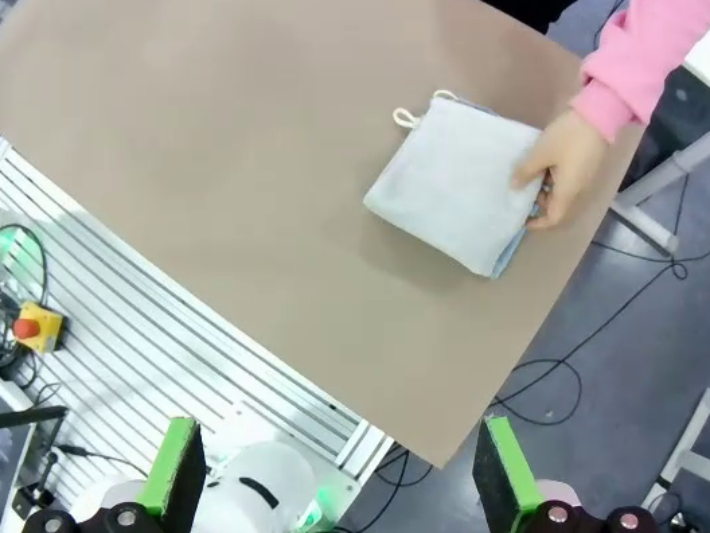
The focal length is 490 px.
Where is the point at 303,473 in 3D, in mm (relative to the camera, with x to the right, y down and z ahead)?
(-76, 306, 679)

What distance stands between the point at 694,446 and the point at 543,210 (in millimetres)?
1384

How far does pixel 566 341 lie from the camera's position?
142.6cm

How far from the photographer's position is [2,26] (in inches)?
30.39

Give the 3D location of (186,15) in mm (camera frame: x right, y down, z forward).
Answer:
(-277, -421, 706)

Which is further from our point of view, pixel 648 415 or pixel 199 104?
pixel 648 415

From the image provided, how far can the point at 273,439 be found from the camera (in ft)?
2.38

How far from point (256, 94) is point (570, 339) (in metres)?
1.21

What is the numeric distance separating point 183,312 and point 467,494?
110.0cm

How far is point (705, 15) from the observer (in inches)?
15.30

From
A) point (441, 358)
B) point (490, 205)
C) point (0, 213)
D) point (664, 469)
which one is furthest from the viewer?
point (664, 469)

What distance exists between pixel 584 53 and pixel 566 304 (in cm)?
93.2

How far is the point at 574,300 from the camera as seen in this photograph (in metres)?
1.44

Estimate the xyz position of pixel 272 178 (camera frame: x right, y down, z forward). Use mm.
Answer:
(-111, -120, 648)

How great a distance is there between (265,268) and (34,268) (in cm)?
55.2

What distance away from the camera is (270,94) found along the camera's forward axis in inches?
26.21

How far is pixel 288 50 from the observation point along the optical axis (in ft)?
2.21

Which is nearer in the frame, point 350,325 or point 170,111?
point 350,325

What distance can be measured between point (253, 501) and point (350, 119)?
500 millimetres

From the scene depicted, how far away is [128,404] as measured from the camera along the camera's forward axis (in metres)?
0.77

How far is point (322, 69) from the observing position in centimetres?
66.3

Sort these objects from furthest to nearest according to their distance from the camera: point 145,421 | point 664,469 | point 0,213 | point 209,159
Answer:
point 664,469, point 0,213, point 145,421, point 209,159

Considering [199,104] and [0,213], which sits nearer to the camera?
[199,104]
